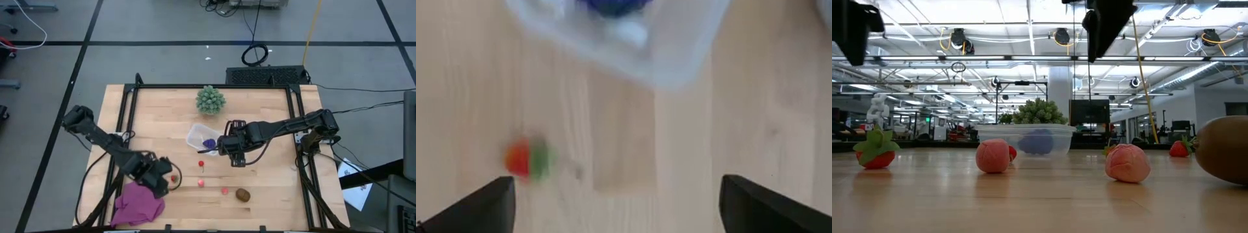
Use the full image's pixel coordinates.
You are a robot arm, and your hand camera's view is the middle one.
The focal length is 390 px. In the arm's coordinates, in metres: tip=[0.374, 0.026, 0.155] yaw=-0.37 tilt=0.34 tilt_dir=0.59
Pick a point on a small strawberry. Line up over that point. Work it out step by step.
Small strawberry: at (527, 161)
Spot straight below the gripper: (547, 132)
Error right in the image ≈ -0.015 m
Error up in the image ≈ -0.017 m
Image right, in the arm's axes = (cos(yaw), sin(yaw)) = (cos(-0.37), sin(-0.37)) = (0.932, -0.362)
Image up, in the arm's axes = (-sin(yaw), cos(yaw)) = (0.362, 0.932)
Move = error right · image right + error up · image up = -0.015 · (0.932, -0.362) + (-0.017) · (0.362, 0.932) = (-0.020, -0.010) m
Goal = tip + move = (0.374, 0.026) + (-0.020, -0.010) = (0.354, 0.016) m
Length of the move = √((-0.020)² + (-0.010)²) = 0.022 m
Already lined up (within 0.02 m)? 0.022 ≥ 0.02, so no
